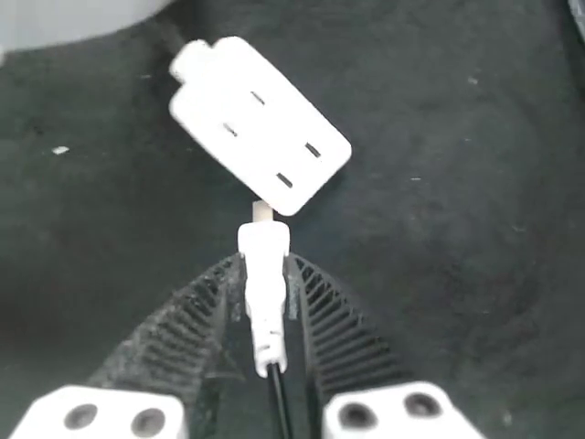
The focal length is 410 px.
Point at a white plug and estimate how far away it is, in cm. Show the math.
Pixel: (263, 273)
Endpoints: (245, 298), (285, 298)
Apparent span = 285 - 245 = 40 px
Physical span ~ 1.2 cm
Depth = focal length * physical span / apparent span = 410 * 1.2 / 40 = 12.3 cm
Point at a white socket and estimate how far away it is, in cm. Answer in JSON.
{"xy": [260, 123], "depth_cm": 13.1}
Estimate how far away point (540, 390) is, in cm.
16.3
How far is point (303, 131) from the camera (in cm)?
13.2
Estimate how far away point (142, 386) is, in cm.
8.1
